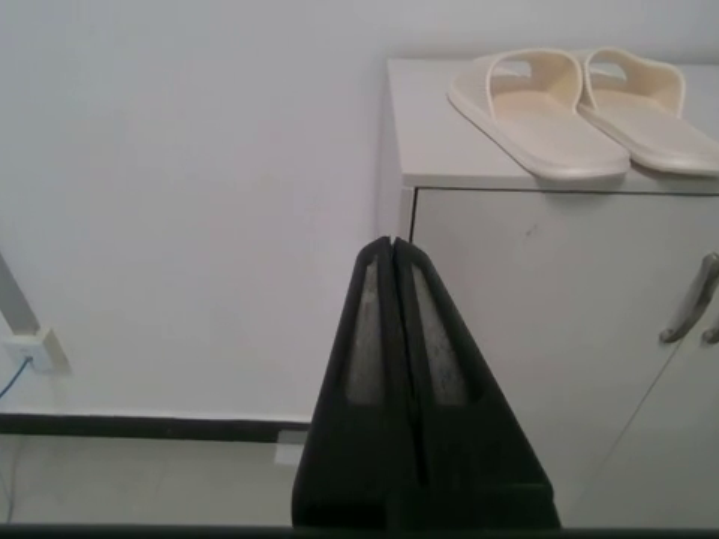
sensor-to-spot at (202, 201) distance: 46 centimeters
spatial distance the spot at (480, 136) to the spot at (593, 147): 6 centimeters
depth reading for the spot at (593, 147): 23 centimeters
camera-to-spot at (179, 116) distance: 41 centimeters
camera depth of the spot at (217, 446): 67 centimeters
